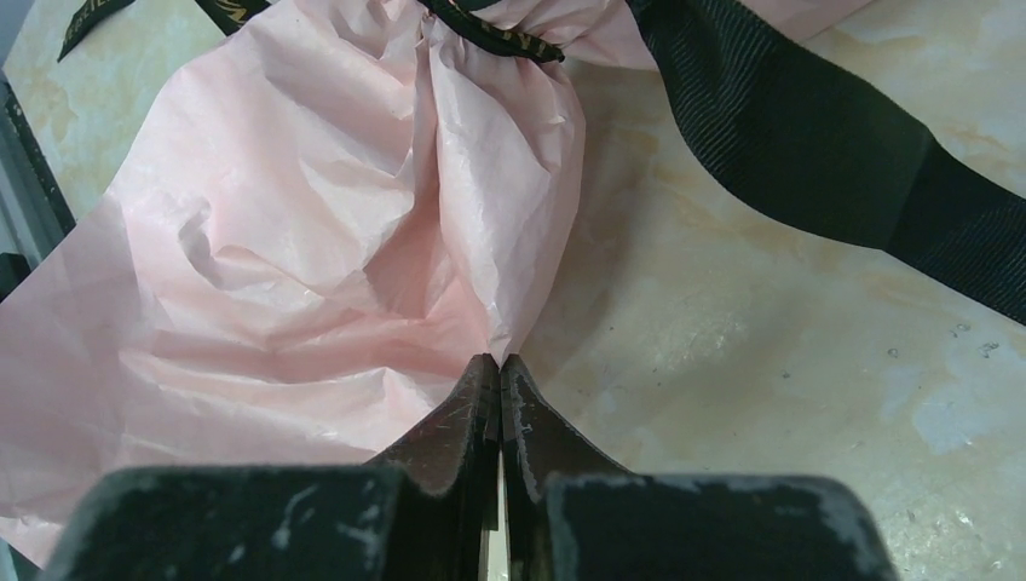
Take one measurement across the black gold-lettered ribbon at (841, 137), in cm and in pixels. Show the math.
Actual size ≈ 4.2 cm
Endpoints: (788, 224), (873, 87)
Size in pixels = √((873 − 788)² + (224 − 87)²) = 161 px
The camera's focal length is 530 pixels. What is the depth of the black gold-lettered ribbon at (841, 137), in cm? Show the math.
Depth = focal length × actual size / size in pixels = 530 × 4.2 / 161 = 13.8 cm
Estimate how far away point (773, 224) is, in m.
0.150
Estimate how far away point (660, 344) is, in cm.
16.1
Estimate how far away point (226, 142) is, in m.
0.146
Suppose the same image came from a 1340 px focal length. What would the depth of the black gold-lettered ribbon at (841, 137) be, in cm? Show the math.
Depth = focal length × actual size / size in pixels = 1340 × 4.2 / 161 = 35.0 cm
